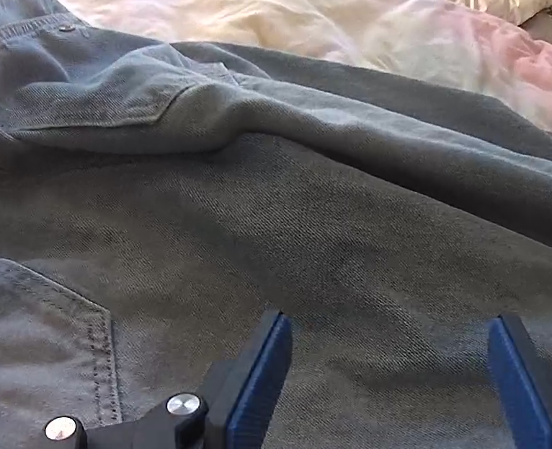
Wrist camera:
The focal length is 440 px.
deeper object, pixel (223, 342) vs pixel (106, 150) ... pixel (106, 150)
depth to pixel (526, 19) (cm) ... 77.2
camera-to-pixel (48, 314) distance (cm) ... 15.9
